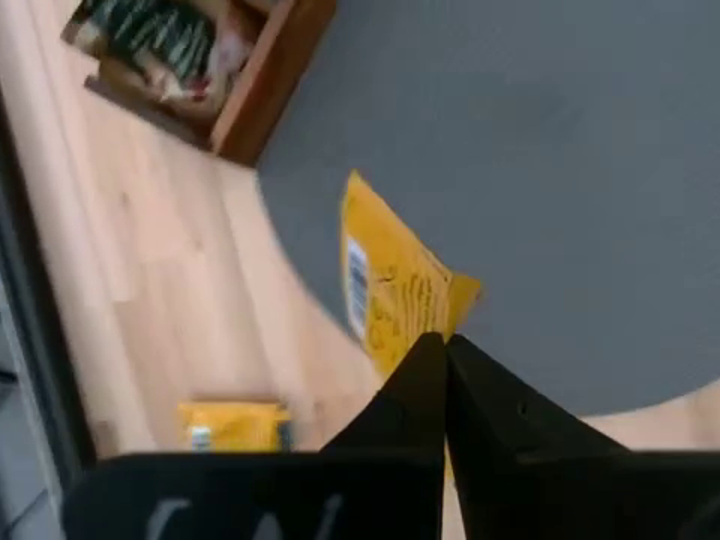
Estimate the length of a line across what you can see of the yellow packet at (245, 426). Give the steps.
True size: about 7.0 cm
Endpoints: (183, 426), (288, 426)
Size in the image = 288 - 183 = 105 px
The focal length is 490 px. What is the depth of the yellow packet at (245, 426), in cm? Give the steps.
Depth = focal length * true size / size in the image = 490 * 7.0 / 105 = 32.7 cm
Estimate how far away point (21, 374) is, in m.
0.313
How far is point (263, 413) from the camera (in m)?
0.305
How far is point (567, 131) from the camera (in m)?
0.285
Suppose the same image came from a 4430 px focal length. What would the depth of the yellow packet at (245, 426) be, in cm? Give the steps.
Depth = focal length * true size / size in the image = 4430 * 7.0 / 105 = 295.3 cm
